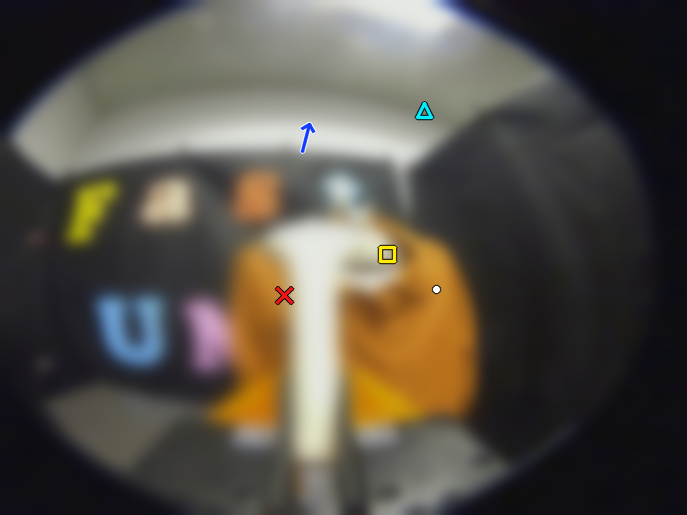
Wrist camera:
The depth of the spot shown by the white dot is 400 millimetres.
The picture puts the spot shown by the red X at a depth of 334 millimetres.
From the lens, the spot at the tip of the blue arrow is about 1254 millimetres away.
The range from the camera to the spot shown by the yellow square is 410 millimetres.
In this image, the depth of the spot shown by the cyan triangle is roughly 1875 millimetres.
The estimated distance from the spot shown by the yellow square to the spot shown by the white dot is 115 millimetres.
